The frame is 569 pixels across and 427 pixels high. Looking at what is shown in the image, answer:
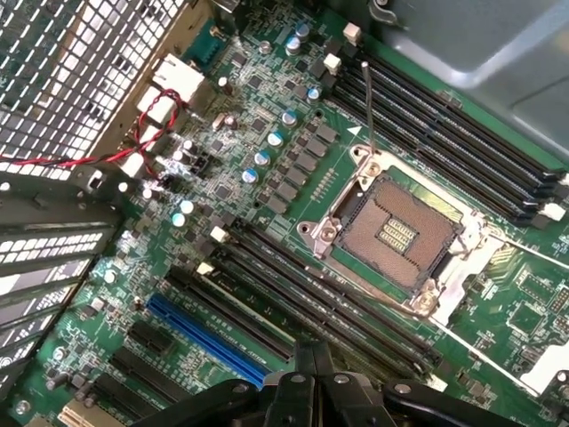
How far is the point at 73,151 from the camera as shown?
0.171 metres

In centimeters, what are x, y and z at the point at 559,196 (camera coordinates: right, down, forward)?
(15.1, -1.2, 18.9)

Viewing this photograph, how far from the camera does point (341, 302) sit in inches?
8.32

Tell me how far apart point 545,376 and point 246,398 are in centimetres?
14.7

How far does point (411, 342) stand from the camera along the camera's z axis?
20.4cm

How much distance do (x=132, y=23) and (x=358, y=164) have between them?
135 mm

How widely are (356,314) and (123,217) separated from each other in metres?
0.155

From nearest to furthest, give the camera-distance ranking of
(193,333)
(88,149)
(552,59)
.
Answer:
1. (552,59)
2. (88,149)
3. (193,333)

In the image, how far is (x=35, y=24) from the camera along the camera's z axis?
0.379 feet

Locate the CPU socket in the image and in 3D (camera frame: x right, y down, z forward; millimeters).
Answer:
[397, 233], at (68, 10, 209)

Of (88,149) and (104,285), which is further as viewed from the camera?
(104,285)

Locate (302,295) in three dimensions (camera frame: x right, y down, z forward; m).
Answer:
(0.011, 0.047, 0.212)

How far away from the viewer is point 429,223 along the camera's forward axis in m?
0.207

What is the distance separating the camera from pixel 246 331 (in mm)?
204

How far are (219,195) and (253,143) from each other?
3.8cm

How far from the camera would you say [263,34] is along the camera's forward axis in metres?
0.213

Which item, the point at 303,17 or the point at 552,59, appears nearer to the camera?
the point at 552,59

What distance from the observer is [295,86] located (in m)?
0.212
